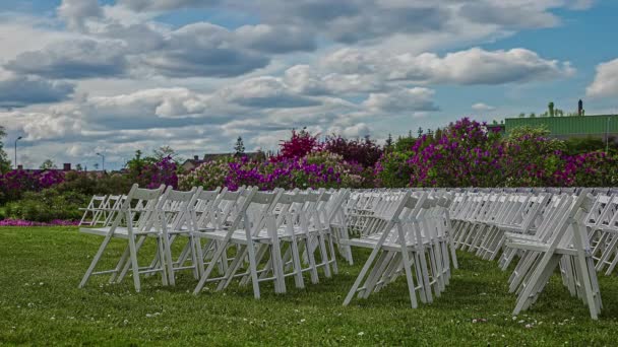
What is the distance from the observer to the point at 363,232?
1623cm

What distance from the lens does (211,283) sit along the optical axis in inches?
343

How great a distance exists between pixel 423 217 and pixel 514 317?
1533 mm

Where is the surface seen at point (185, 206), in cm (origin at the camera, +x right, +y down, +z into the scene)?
(-131, 35, 830)

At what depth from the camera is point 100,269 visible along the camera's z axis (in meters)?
10.2

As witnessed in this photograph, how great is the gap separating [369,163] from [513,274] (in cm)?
2328

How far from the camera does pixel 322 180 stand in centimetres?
2031

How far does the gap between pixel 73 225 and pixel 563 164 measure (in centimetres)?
1346

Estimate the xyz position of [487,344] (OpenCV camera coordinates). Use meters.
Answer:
(1.15, 1.11, 5.06)

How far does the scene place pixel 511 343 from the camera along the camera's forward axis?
16.8 feet

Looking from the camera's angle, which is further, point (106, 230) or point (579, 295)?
point (106, 230)

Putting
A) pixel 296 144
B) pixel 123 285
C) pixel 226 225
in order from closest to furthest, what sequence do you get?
pixel 123 285, pixel 226 225, pixel 296 144

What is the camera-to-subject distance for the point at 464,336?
5332 millimetres

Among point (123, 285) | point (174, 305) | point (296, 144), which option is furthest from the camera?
point (296, 144)

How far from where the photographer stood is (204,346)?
5031 millimetres

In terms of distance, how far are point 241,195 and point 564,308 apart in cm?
357

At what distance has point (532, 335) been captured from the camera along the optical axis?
5.36 meters

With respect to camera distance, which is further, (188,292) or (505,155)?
(505,155)

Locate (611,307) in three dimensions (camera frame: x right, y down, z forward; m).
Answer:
(2.66, 1.18, 6.88)

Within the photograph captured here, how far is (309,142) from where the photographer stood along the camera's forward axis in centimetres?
2892

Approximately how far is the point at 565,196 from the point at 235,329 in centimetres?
422

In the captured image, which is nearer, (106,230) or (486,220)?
(106,230)

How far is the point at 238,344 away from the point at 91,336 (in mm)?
1075
